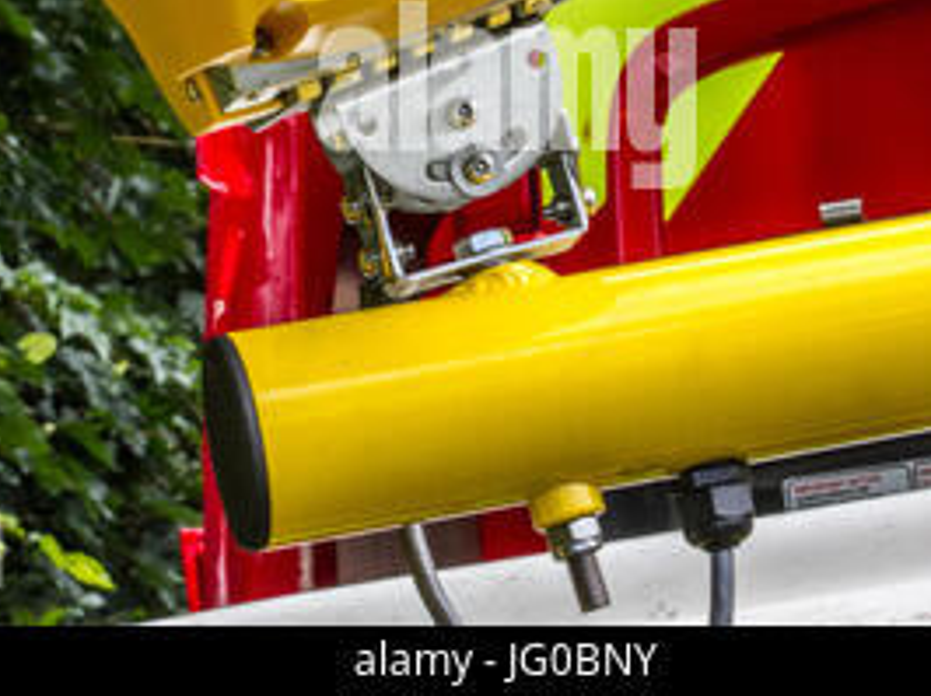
> Estimate how far from the lens the metal screw located at 582,561 is. Round it.
The depth is 101cm.
